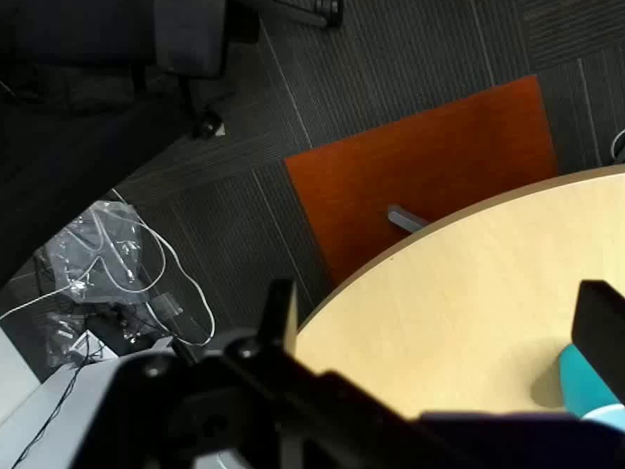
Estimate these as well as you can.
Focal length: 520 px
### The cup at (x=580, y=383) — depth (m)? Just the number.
0.478

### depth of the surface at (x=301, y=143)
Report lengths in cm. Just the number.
133.8

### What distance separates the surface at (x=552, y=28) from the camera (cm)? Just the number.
109.5

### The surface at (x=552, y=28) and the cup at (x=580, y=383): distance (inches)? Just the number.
35.0

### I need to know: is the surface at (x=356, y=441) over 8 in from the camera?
No.

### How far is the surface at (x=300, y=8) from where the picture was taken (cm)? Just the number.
114.4

